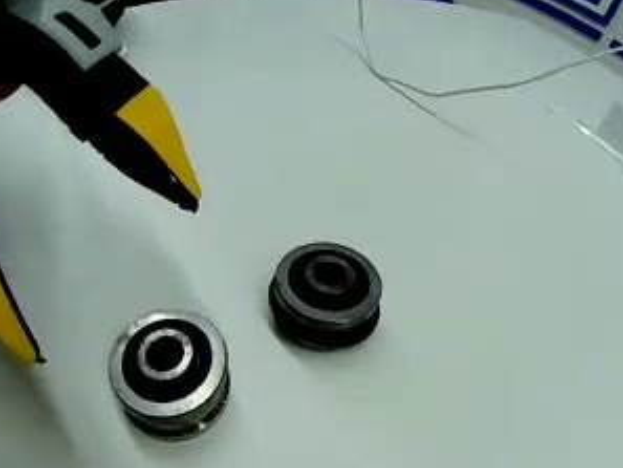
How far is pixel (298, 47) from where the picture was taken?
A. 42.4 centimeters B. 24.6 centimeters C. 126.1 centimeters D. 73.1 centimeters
A.
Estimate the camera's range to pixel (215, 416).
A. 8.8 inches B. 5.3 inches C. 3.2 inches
B.
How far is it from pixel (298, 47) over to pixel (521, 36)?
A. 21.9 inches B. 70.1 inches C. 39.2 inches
A.
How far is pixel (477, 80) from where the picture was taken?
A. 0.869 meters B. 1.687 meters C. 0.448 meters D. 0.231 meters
C.
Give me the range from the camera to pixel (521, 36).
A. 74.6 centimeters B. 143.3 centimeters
A.
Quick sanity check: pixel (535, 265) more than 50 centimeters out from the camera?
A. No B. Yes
A.
